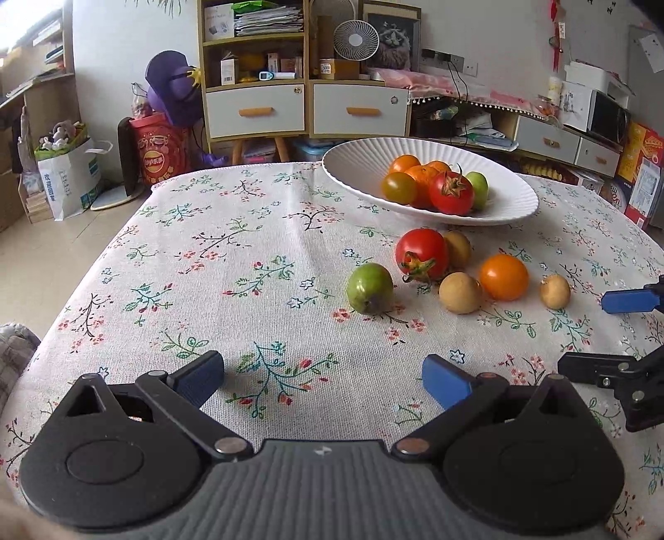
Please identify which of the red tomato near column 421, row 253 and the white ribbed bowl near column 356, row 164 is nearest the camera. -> Should be the red tomato.
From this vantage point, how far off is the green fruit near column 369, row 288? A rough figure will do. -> That's 17 cm.
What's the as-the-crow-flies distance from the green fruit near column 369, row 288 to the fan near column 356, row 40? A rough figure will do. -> About 122 cm, straight-line.
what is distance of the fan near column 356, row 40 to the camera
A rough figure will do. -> It's about 93 cm away.
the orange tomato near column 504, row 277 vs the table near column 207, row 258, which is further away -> the table
